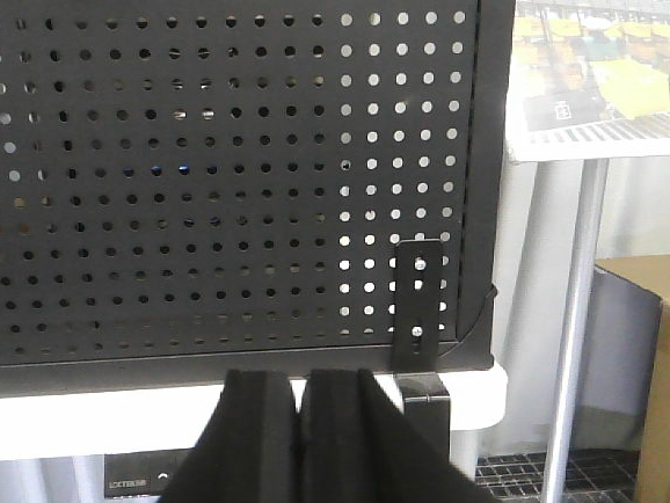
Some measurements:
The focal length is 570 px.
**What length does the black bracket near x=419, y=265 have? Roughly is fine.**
89 mm

